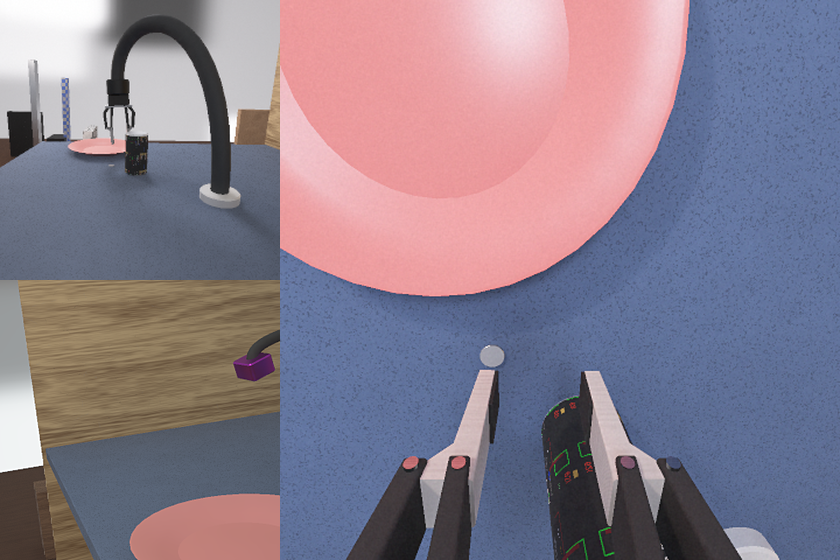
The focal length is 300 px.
In this image, the depth of the can at pixel (x=575, y=488) is roughly 17.1 centimeters.
Of the plate at pixel (x=423, y=126) and the coin at pixel (x=491, y=355), the camera is farther from the coin.
The depth of the point at (x=768, y=411) is 27.5 centimeters.
The image puts the point at (x=441, y=196) at a depth of 17.8 centimeters.
